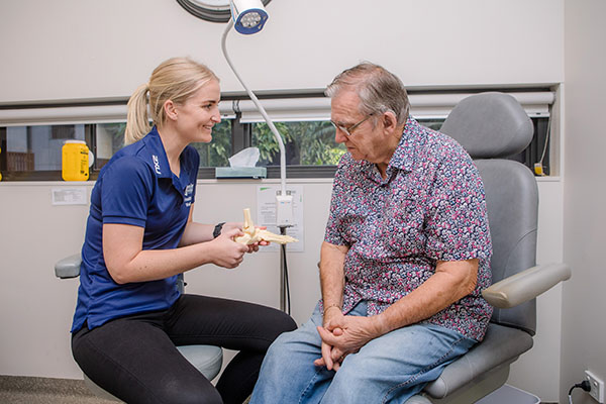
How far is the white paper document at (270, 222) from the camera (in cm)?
175.6
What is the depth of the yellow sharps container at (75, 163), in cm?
187.0
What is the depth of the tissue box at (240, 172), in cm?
172.6
